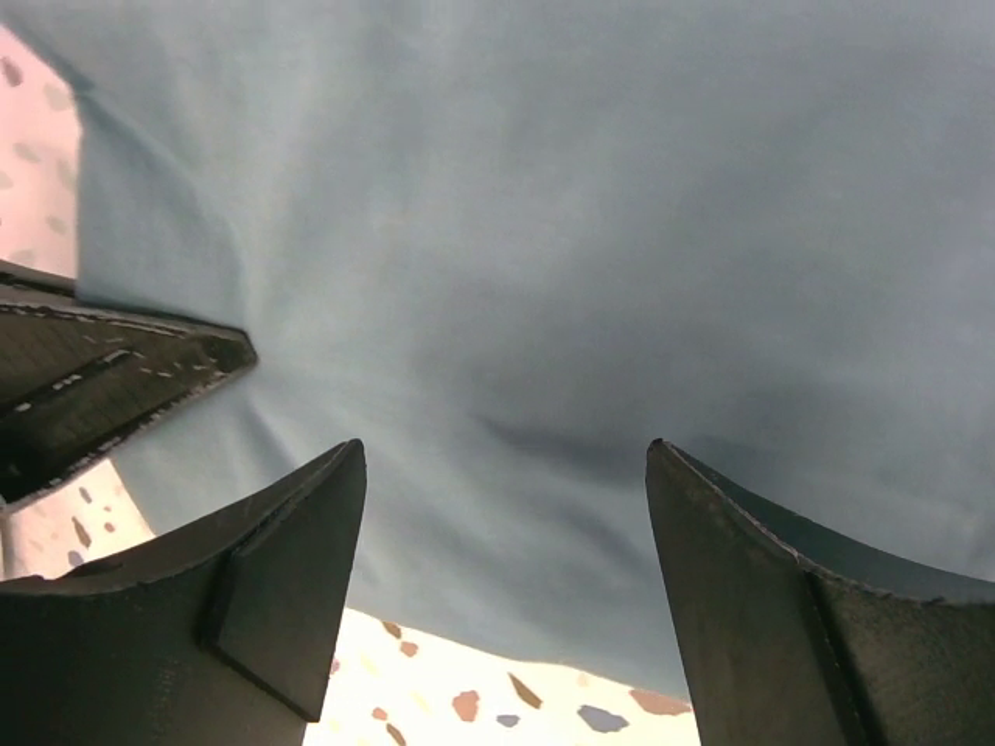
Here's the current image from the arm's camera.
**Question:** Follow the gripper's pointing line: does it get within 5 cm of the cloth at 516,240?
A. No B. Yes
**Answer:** B. Yes

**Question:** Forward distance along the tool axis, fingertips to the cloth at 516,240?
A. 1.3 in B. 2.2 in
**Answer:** B. 2.2 in

